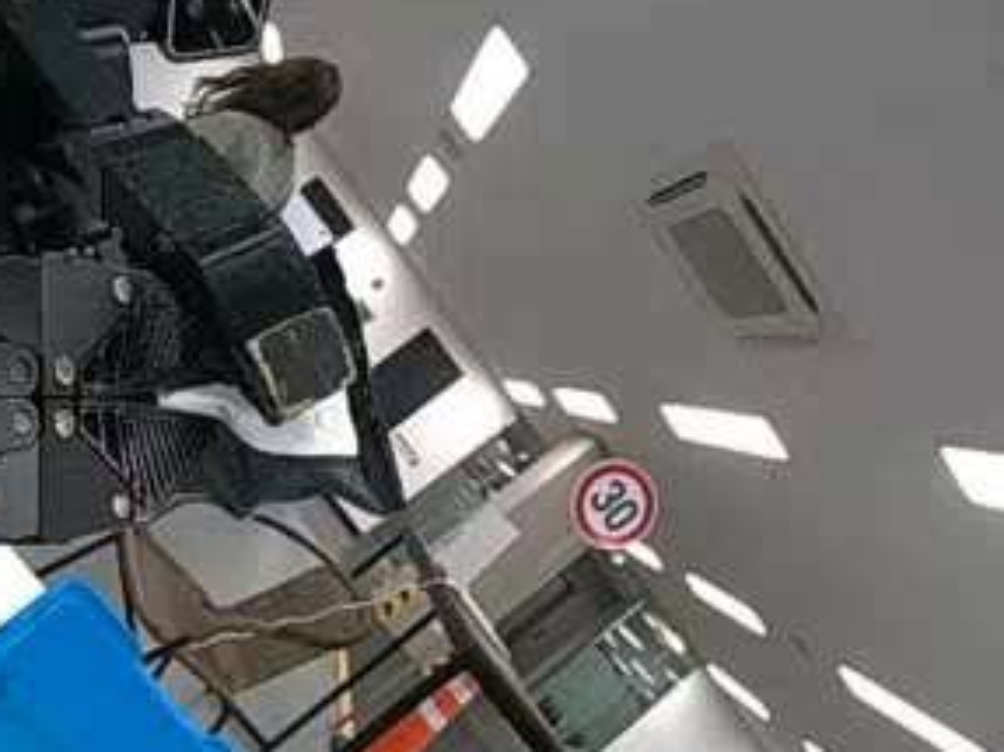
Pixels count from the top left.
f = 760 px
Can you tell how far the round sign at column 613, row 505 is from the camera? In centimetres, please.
Maybe 380.4 cm.
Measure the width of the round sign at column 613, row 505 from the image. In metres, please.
The round sign at column 613, row 505: about 0.416 m.
